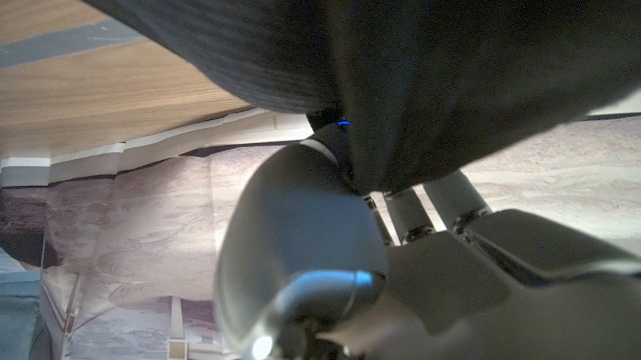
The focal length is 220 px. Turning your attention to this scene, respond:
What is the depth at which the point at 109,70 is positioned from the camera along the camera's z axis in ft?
0.621

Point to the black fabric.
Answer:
(471, 69)

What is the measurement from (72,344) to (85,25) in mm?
391

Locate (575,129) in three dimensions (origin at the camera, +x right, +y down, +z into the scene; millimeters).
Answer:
(250, -56, 219)

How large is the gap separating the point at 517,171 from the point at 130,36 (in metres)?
0.353

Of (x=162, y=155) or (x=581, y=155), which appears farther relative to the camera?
(x=162, y=155)

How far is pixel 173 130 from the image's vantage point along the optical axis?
0.331m

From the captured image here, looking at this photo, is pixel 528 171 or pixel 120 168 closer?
pixel 528 171

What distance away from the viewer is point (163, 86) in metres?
0.220

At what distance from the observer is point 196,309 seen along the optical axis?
0.899 ft

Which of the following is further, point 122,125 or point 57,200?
point 57,200

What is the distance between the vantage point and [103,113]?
0.892ft

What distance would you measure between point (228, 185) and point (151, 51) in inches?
5.21

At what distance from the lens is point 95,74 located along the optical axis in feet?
0.636

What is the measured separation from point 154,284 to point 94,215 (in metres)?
0.179

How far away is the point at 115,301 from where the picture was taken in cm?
29.7

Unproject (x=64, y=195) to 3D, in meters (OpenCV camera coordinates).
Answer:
(-0.470, 0.008, 0.406)

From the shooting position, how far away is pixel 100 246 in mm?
325
